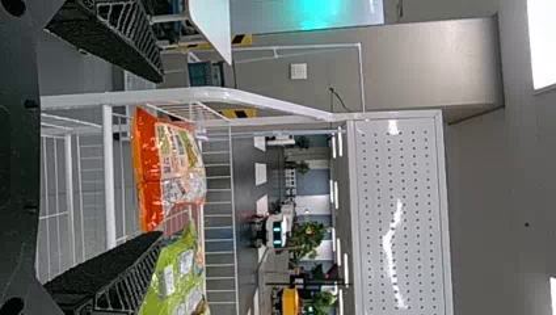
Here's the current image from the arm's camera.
Q1. Who's farther from the camera here, the orange bag located at column 169, row 169 or point column 421, row 88?
A1. point column 421, row 88

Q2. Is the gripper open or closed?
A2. The gripper is open.

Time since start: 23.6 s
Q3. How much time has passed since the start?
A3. 23.6 s

Q4. Measure the straight-line distance from the orange bag located at column 169, row 169 to point column 395, row 129. Answer in cm. Just the number.
A4. 44

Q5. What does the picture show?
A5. A sideways view from a gripper with black fingers facing a white wire rack that holds colourful packaged bags, with a white perforated panel and a room behind.

Q6. Please determine whether point column 359, row 298 is closer to the camera than point column 500, row 172. Answer yes or no.
A6. Yes

Q7. Depth reading at point column 429, row 263 (cm)? Just the number.
A7. 58

